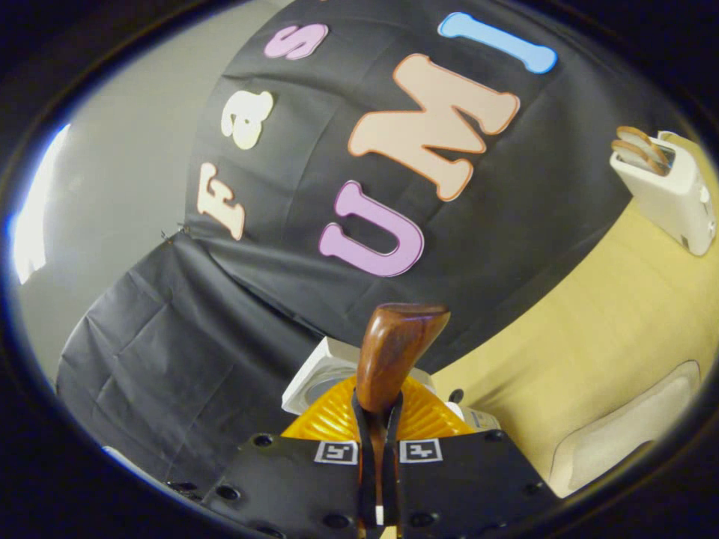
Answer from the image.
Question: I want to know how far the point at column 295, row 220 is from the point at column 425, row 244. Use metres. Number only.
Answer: 0.389

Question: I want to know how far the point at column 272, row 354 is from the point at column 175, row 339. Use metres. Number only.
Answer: 0.415

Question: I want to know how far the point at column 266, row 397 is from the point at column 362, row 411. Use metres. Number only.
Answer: 0.818

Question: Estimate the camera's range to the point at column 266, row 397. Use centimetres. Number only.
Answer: 69.4

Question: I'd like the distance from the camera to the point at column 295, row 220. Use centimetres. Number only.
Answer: 69.9

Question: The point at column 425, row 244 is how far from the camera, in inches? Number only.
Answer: 23.8

